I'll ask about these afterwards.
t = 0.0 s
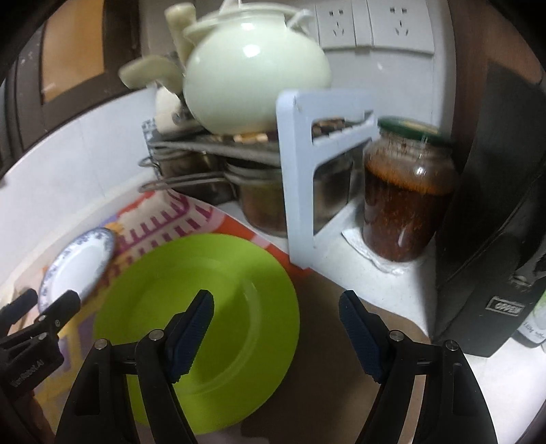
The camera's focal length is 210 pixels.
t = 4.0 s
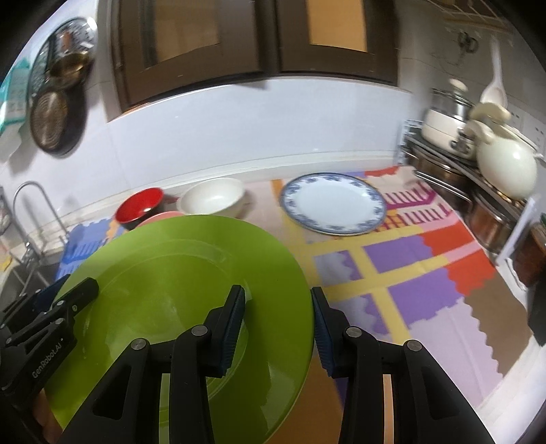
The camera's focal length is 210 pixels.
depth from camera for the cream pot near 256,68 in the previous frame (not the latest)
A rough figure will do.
approx. 121 mm
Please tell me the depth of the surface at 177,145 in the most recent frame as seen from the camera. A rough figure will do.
approx. 393 mm
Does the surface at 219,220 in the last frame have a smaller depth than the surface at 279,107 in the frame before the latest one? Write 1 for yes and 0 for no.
0
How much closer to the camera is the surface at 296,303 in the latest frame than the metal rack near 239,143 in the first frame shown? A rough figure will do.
69 mm
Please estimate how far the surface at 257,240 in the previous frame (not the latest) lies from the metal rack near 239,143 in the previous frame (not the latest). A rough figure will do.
approx. 122 mm
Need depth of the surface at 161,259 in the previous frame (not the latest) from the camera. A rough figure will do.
approx. 228 mm
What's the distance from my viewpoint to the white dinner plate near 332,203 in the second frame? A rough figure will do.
approx. 409 mm
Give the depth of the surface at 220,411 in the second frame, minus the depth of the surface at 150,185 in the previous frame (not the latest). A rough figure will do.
-212 mm
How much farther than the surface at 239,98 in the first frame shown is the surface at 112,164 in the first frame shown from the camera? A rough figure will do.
approx. 187 mm
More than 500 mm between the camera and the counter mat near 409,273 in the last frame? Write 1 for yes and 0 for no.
0
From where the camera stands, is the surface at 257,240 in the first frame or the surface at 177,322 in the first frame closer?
the surface at 177,322 in the first frame
